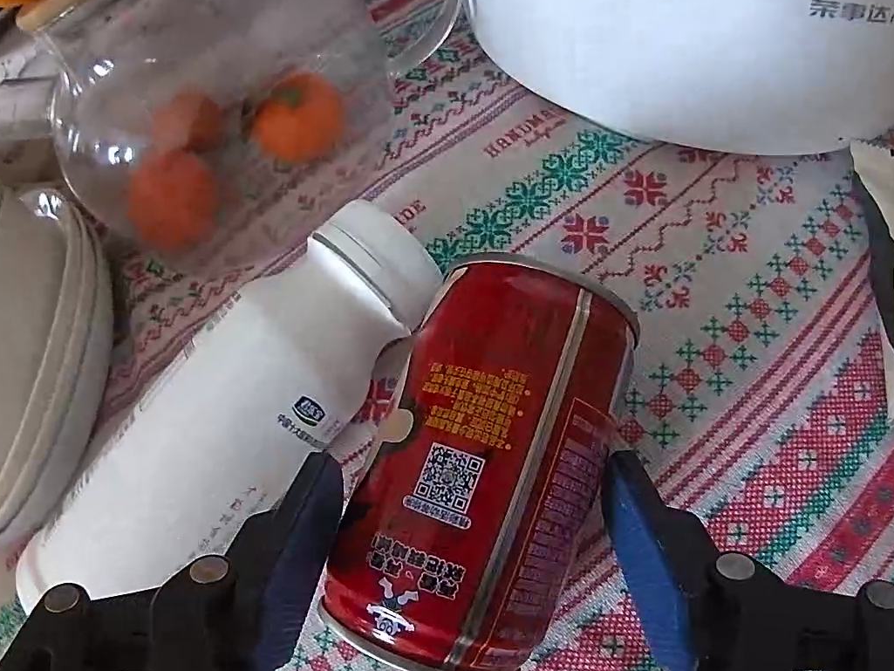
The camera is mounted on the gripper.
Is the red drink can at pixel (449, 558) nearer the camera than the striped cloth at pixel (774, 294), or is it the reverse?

The red drink can, I think.

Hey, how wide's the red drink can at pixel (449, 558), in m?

Looks like 0.045 meters.

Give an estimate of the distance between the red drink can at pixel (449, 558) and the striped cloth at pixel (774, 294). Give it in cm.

About 12.4 centimeters, straight-line.

